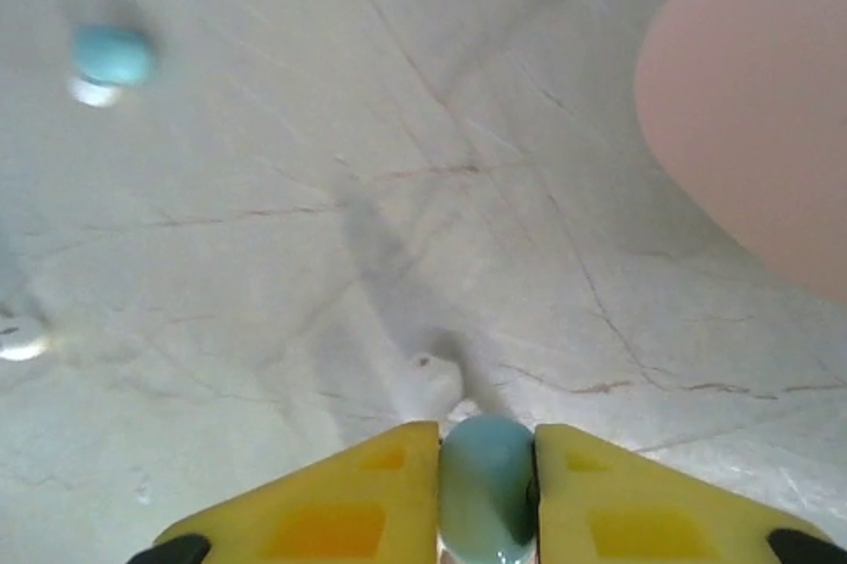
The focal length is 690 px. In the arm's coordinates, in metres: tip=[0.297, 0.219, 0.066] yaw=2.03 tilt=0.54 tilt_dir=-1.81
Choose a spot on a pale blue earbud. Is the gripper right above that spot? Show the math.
Pale blue earbud: at (488, 507)
Going straight down, the gripper lands at: (486, 461)
Gap right in the image ~ 0.004 m
Gap up in the image ~ -0.002 m
Image right, in the arm's axes = (cos(yaw), sin(yaw)) = (cos(2.03), sin(2.03)) = (-0.443, 0.896)
Image up, in the arm's axes = (-sin(yaw), cos(yaw)) = (-0.896, -0.443)
Move = gap right * image right + gap up * image up = 0.004 * (-0.443, 0.896) + (-0.002) * (-0.896, -0.443) = (0.000, 0.004) m
New position = tip + move = (0.297, 0.219) + (0.000, 0.004) = (0.297, 0.223) m
Length of the move = sqrt(0.000**2 + 0.004**2) = 0.004 m
Lined up (within 0.02 m)? 0.004 < 0.02, so yes
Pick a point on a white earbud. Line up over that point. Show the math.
White earbud: at (11, 335)
Going straight down, the gripper lands at: (486, 461)
Gap right in the image ~ -0.186 m
Gap up in the image ~ -0.020 m (as if seen from straight overhead; perspective puts the point's pixel above the landing spot)
Image right, in the arm's axes = (cos(yaw), sin(yaw)) = (cos(2.03), sin(2.03)) = (-0.443, 0.896)
Image up, in the arm's axes = (-sin(yaw), cos(yaw)) = (-0.896, -0.443)
Move = gap right * image right + gap up * image up = -0.186 * (-0.443, 0.896) + (-0.020) * (-0.896, -0.443) = (0.100, -0.158) m
New position = tip + move = (0.297, 0.219) + (0.100, -0.158) = (0.397, 0.061) m
Length of the move = sqrt(0.100**2 + (-0.158)**2) = 0.187 m
Lined up already (within 0.02 m)? 0.187 >= 0.02, so no
